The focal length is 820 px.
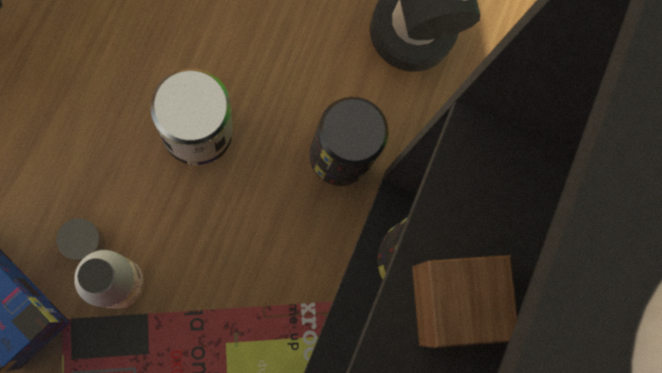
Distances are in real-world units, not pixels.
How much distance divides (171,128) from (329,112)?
14.6 cm

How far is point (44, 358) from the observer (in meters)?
0.819

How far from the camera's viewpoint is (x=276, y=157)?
0.876 meters

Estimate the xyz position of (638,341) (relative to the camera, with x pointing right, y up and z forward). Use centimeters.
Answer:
(8.4, -4.3, 22.6)

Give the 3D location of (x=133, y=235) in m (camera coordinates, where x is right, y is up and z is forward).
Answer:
(-0.203, -0.051, 0.848)

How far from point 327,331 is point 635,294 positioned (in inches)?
24.61

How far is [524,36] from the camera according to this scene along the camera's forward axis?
43.3 cm

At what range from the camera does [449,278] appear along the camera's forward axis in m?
0.491

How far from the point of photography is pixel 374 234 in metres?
0.859

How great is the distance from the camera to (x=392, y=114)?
2.941 feet

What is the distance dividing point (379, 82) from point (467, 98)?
357 millimetres

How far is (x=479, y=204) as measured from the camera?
21.76 inches

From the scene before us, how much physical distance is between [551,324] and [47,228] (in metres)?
0.706

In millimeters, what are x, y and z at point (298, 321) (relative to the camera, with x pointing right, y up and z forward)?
(-34, -139, 849)

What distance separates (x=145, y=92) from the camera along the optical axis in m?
0.873

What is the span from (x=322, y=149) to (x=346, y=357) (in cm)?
21.9

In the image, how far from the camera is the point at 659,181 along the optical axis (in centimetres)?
23.6
